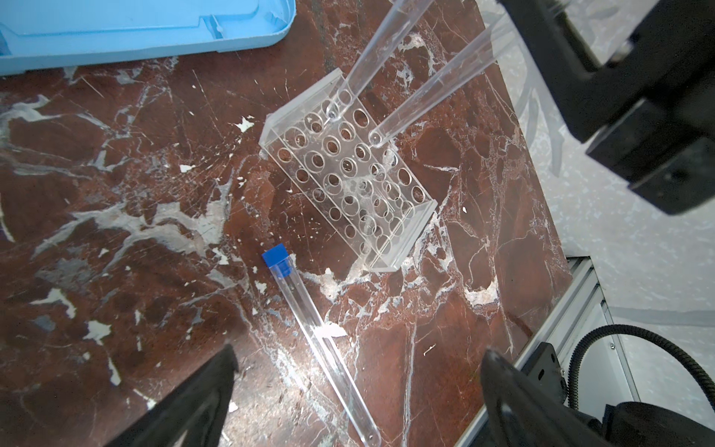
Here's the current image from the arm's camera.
I want to know the distance between the gripper fingertips and the test tube seen at x=276, y=258.
[A] 0.10 m [B] 0.21 m [C] 0.96 m [D] 0.45 m
A
